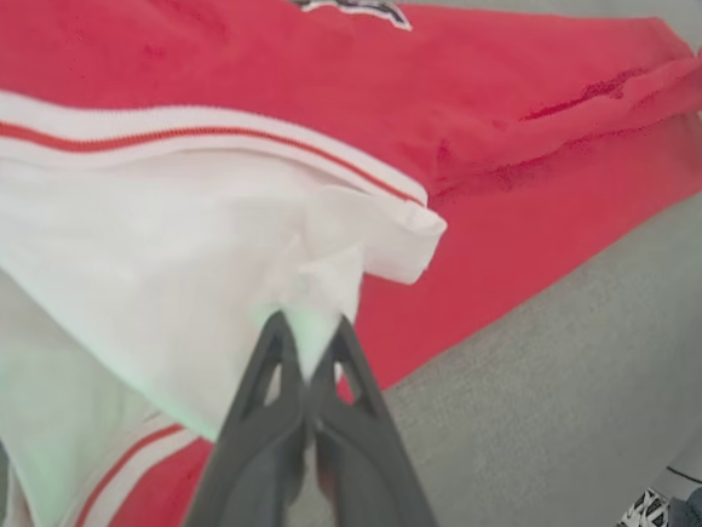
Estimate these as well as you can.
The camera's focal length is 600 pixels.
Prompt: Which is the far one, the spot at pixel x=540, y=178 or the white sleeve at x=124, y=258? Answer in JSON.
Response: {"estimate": "spot at pixel x=540, y=178"}

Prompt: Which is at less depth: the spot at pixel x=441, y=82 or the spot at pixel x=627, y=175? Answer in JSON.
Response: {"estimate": "spot at pixel x=441, y=82"}

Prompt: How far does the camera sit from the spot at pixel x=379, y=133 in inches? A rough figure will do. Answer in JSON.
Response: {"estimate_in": 8}

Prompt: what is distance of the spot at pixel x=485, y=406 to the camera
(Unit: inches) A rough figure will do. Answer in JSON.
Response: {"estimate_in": 10}

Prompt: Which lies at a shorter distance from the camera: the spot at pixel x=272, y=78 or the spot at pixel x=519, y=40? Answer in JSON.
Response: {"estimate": "spot at pixel x=272, y=78"}

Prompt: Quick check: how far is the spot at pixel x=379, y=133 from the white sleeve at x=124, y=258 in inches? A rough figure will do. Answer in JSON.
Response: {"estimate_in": 4}

